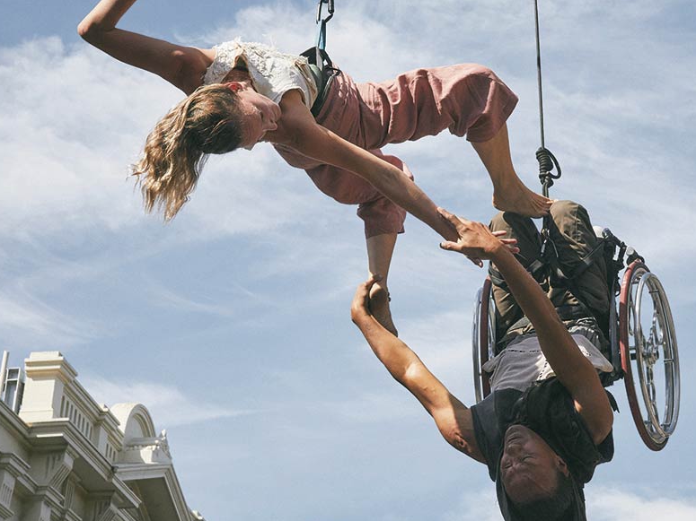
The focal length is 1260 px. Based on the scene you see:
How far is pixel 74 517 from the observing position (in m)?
17.9

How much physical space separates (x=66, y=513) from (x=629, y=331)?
13258 millimetres

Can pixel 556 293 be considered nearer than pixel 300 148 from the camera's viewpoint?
No

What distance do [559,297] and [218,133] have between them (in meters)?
2.08

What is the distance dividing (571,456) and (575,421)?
0.15 meters

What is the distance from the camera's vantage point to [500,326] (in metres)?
6.24

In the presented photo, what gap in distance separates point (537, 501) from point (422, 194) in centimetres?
130

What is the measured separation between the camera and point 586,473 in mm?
5180

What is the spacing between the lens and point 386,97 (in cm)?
576

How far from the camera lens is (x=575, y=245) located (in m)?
6.22

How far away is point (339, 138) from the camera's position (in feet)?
16.5

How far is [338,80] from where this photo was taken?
565 cm

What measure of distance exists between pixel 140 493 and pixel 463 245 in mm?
16454

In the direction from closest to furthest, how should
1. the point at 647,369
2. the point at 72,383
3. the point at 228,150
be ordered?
the point at 228,150, the point at 647,369, the point at 72,383

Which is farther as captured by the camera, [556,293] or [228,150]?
[556,293]

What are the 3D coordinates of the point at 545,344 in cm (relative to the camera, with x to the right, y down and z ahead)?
(79, 34, 501)

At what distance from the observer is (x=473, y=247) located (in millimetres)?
4863

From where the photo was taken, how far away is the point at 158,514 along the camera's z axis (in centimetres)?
2094

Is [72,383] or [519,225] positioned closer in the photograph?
[519,225]

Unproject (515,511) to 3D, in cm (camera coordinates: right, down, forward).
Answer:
(67, 100, 501)

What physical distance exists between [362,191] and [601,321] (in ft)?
4.36

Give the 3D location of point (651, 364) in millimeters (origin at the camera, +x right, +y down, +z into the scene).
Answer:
(1444, 496, 5961)

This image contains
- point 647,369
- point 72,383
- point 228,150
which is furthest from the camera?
point 72,383
